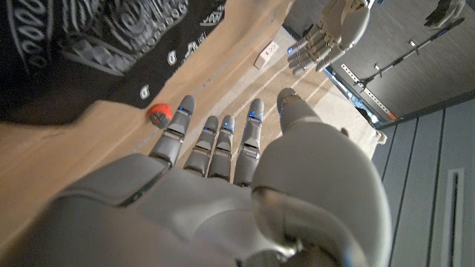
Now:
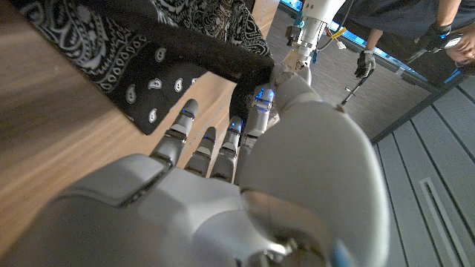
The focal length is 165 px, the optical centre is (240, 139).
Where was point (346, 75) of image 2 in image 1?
[418, 21]
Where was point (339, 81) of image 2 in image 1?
[405, 29]
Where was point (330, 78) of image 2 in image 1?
[395, 23]
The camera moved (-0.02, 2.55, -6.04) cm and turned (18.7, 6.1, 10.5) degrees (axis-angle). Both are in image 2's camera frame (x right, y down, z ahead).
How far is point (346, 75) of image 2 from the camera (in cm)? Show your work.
In image 1: (418, 21)
Lens distortion: small, but non-square pixels can throw off triangulation
Depth by eye ≈ 178.7 cm
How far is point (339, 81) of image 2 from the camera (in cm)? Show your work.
In image 1: (405, 29)
Lens distortion: small, but non-square pixels can throw off triangulation
Depth by eye ≈ 182.8 cm
